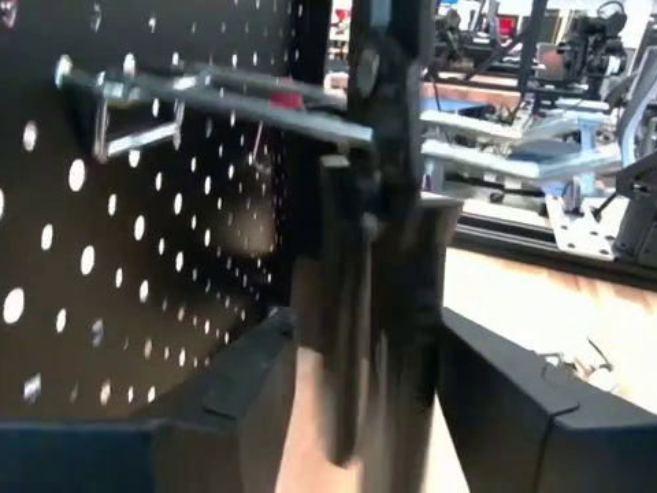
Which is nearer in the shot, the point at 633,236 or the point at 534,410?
the point at 534,410

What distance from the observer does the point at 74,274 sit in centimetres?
12.1

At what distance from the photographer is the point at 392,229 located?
0.085 m

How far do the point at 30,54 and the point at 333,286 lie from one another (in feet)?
0.267

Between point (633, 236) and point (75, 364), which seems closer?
point (75, 364)

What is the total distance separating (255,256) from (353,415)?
0.189 m

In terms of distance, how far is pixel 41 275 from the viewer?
0.357 ft

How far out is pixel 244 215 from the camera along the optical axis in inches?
9.63

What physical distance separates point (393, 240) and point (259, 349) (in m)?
0.032

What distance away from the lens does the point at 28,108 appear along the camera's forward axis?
9.6 centimetres

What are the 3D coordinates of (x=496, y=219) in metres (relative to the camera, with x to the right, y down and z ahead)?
(0.199, -0.032, 0.527)

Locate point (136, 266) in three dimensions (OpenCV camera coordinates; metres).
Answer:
(-0.065, 0.007, 0.150)

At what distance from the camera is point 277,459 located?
0.268 feet

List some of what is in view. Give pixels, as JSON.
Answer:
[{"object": "metal hook", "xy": [230, 102]}]

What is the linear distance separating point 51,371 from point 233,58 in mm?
140

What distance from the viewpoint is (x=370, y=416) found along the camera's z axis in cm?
9.6

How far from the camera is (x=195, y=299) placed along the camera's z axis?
0.663 feet

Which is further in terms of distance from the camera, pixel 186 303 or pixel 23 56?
pixel 186 303
